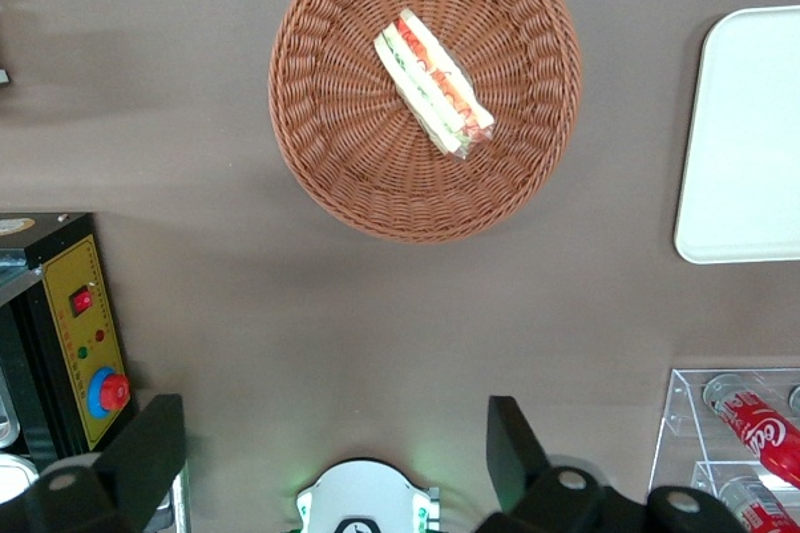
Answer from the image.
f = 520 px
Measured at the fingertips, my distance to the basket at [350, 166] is 41.2 cm.
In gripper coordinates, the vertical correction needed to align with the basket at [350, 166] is 6.3 cm up.
